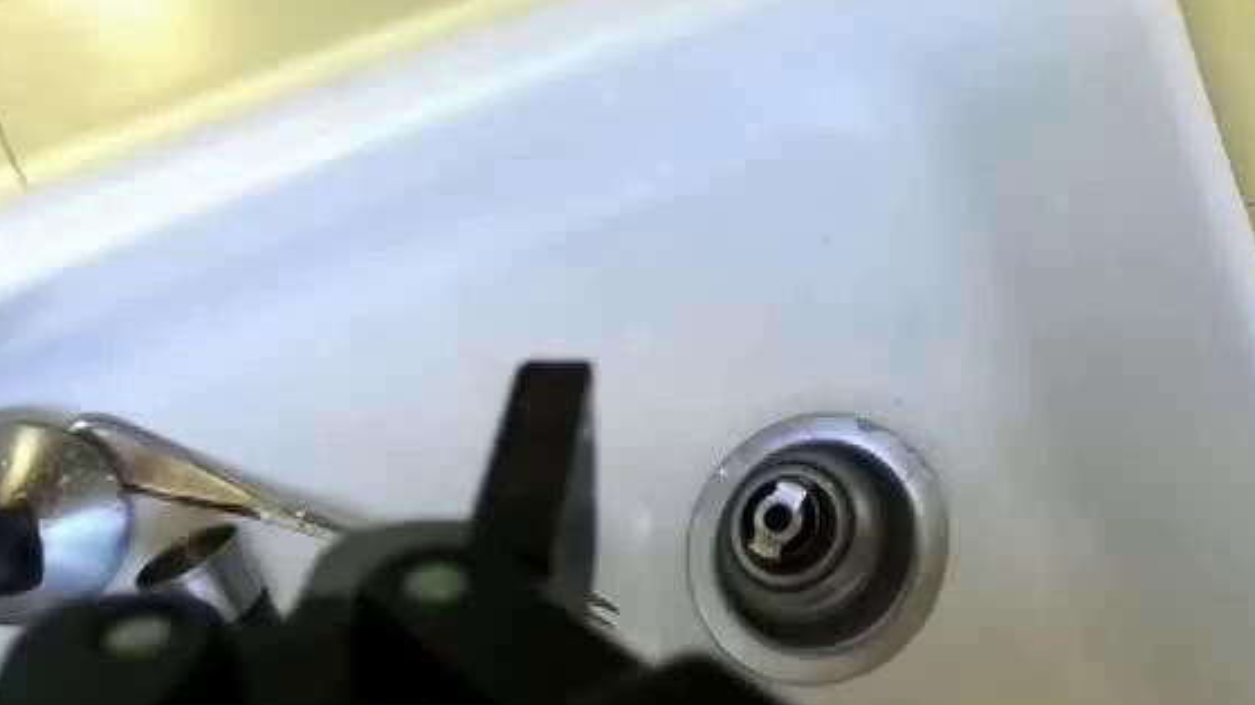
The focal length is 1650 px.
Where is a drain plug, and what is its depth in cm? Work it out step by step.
Location: (813, 522)
Opposite edges: (818, 416), (818, 681)
Size in the image = 681 - 416 = 265 px
Actual size ≈ 11.0 cm
Depth = focal length · actual size / size in the image = 1650 · 11.0 / 265 = 68.5 cm
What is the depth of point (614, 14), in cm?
44.4
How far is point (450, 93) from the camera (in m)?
0.44
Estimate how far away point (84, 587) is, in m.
0.59
